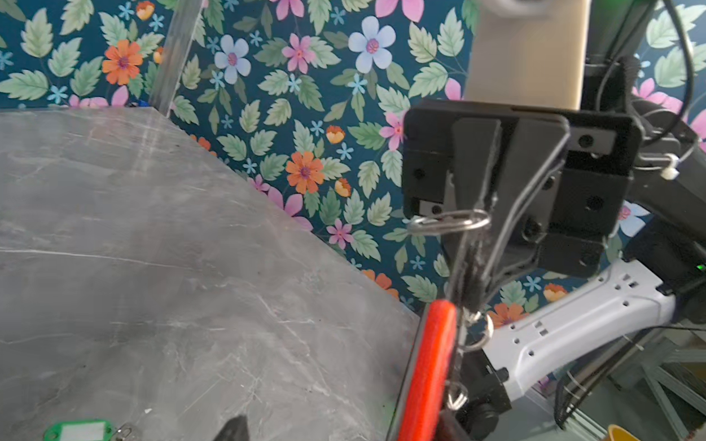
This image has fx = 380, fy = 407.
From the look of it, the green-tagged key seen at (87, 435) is 31.2 cm from the camera.
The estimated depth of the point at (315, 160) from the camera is 79.4 cm.
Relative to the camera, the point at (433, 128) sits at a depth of 18.0 cm.
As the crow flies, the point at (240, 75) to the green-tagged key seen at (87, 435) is 66.4 cm.
